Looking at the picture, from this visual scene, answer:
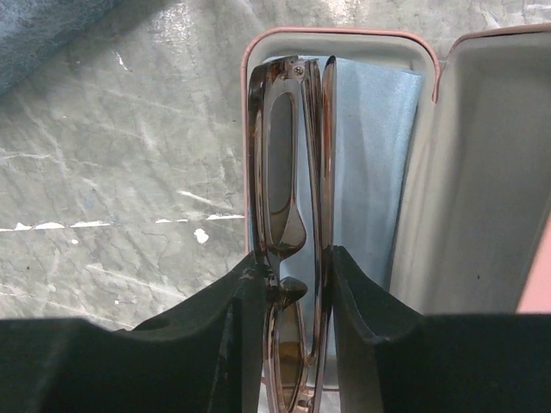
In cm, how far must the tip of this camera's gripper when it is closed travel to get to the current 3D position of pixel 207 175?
5.2

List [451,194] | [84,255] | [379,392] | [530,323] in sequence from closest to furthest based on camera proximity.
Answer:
[530,323] → [379,392] → [451,194] → [84,255]

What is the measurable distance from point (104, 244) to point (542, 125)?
0.588ft

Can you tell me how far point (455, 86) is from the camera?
116 millimetres

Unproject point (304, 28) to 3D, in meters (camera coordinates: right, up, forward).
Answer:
(0.011, 0.066, 0.137)

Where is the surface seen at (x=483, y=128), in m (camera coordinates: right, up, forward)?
(0.060, 0.022, 0.101)

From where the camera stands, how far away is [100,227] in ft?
0.593

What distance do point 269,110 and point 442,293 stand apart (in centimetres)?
9.0

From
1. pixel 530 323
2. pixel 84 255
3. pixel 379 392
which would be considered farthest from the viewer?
pixel 84 255

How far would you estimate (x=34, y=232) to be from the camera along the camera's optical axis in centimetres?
18.6

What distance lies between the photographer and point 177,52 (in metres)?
0.147

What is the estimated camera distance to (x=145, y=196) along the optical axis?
0.172 metres

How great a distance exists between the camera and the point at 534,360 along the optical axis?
0.094 feet

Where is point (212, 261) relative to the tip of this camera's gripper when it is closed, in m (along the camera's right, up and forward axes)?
(-0.039, -0.008, 0.031)

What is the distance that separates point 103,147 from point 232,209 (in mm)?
60

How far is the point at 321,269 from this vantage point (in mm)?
140

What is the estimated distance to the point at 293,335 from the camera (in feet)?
0.471

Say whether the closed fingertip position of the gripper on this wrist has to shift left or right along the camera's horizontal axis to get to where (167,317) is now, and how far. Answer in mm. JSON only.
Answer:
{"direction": "left", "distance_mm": 32}

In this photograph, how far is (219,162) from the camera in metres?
0.162

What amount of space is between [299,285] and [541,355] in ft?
0.377

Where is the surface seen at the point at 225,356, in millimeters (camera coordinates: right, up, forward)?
(-10, -30, 76)

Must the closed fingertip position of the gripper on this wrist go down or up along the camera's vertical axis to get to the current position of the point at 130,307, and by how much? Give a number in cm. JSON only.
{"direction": "down", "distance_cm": 3.3}

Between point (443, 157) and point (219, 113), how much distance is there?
0.289ft

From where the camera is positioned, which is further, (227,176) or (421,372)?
(227,176)

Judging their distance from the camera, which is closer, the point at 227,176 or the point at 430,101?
the point at 430,101

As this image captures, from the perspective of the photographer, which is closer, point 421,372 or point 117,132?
point 421,372

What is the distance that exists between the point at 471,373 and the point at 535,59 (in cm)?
7.7
